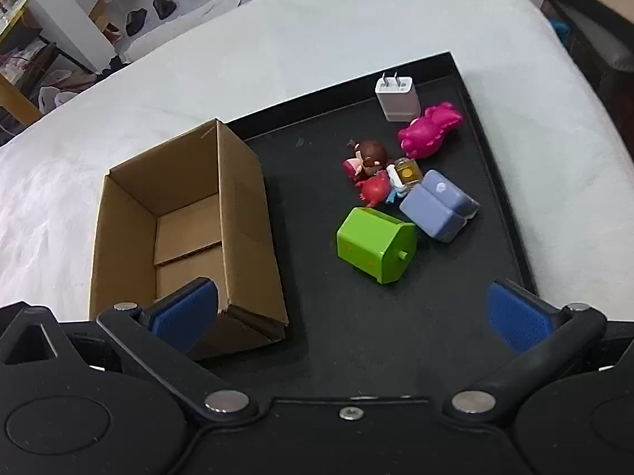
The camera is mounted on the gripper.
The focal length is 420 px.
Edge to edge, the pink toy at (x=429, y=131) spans 3.2 centimetres.
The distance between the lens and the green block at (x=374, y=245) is 30.7 centimetres.
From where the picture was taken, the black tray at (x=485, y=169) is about 36.1 centimetres away.
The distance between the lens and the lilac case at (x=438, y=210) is 31.3 centimetres.
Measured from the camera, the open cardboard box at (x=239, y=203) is 33.5 centimetres away.
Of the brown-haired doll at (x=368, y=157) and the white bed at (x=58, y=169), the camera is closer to the brown-haired doll.
